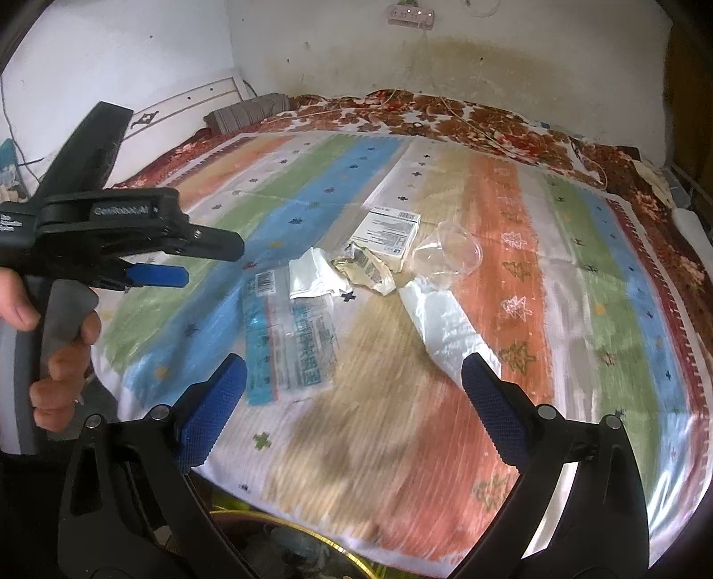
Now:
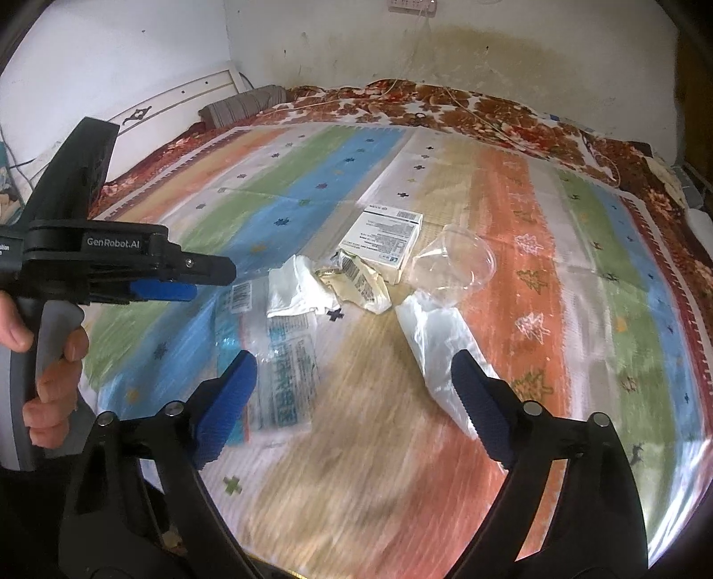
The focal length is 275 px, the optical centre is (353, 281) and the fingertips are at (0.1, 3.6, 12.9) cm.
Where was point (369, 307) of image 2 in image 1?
[377, 288]
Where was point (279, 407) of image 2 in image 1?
[304, 370]
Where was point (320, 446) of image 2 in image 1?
[340, 400]
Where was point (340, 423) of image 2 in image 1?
[357, 381]
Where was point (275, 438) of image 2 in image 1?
[301, 396]
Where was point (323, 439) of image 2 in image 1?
[343, 394]
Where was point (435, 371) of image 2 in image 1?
[433, 339]
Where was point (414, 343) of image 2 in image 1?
[415, 317]
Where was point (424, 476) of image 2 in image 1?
[428, 425]
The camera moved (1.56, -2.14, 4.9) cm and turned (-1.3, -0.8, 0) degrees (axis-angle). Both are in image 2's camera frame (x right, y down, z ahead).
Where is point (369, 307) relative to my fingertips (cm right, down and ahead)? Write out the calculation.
In image 1: (377, 288)
Lens distortion: small
With the camera's turn undone = (377, 288) rotated by (1.3, 0.8, 0) degrees = (381, 282)
Disparity in y = 282 - 307 = -25 px
Pixels from centre = 282 - 281 = 1 px
Depth = (focal length · move down - pixels from centre · move ahead) / disparity = (275 · (-2.14) - 1 · 4.9) / (-25) = (-588.5 - 4.9) / (-25) = -593.4 / (-25) = 23.7 cm
Right of the camera = (x - centre x) · depth / focal length = (369 - 353) · 23.7 / 275 = 1.4 cm
Down from the camera = (y - centre y) · depth / focal length = (307 - 281) · 23.7 / 275 = 2.2 cm
Offset = (right, down, depth) - fingertips = (1.4, 2.2, 23.7) - (0.1, 3.6, 12.9) = (1.3, -1.4, 10.8) cm
Between the fingers? no
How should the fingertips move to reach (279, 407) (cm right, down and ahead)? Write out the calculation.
In image 1: (304, 370)
Lens distortion: too large to triangulate
Estimated depth ≈ 18.8 cm
Right of the camera ≈ -5.7 cm
Down from the camera ≈ 9.6 cm
Offset = (right, down, depth) - fingertips = (-5.7, 9.6, 18.8) - (0.1, 3.6, 12.9) = (-5.8, 6.0, 5.9) cm
Between the fingers? no
